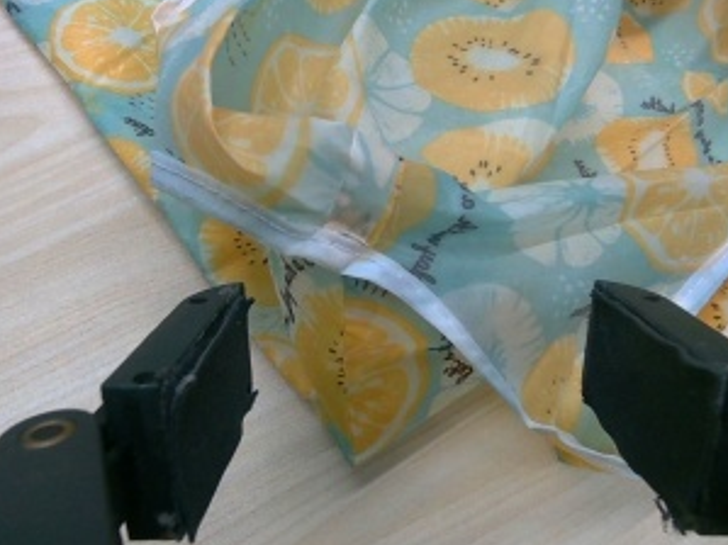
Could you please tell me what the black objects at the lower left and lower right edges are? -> Probably the gripper's jaws
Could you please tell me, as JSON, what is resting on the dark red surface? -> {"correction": "The surface is not dark red; it is a pale, wood-look surface.", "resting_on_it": "a thin fabric item with a fruit print"}
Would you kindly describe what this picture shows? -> A thin, fruit-patterned fabric item with pale edging lies crumpled on a light wood-look surface, with two black gripper jaws in the foreground.
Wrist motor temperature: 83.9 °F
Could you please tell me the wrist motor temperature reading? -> The wrist motor temperature reading is 83.9 °F.
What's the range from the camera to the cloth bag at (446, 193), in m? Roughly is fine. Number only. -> 0.12
